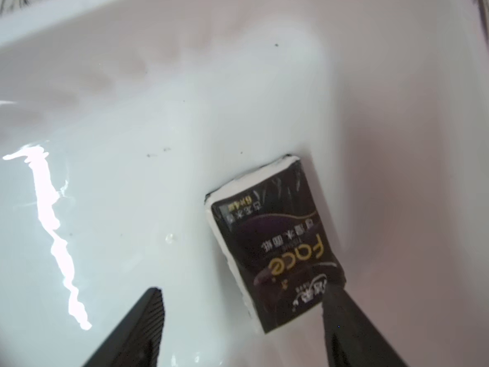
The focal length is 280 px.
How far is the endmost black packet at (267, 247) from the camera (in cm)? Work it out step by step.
True size ≈ 4.6 cm
Edges: (229, 265), (323, 222)
Apparent size = √((323 - 229)² + (265 - 222)²) = 103 px
Distance from the camera = focal length × true size / apparent size = 280 × 4.6 / 103 = 12.5 cm
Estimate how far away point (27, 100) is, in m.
0.12
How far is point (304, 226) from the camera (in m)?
0.12
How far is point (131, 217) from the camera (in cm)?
13.3
